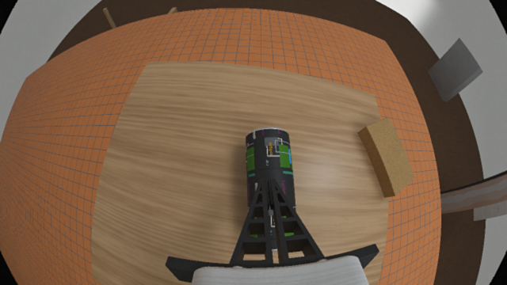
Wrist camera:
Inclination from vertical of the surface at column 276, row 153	80 degrees
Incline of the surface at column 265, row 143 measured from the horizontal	14 degrees
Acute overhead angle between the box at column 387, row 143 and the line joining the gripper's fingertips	71 degrees
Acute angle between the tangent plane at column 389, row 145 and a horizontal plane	0 degrees
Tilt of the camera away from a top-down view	21 degrees
